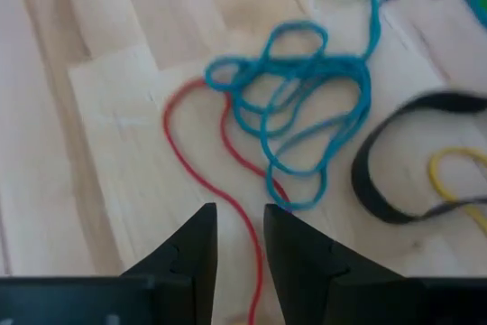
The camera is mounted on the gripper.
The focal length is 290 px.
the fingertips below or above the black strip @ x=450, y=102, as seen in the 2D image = Below.
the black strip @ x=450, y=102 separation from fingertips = 12 cm.
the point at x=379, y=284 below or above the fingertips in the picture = Below.
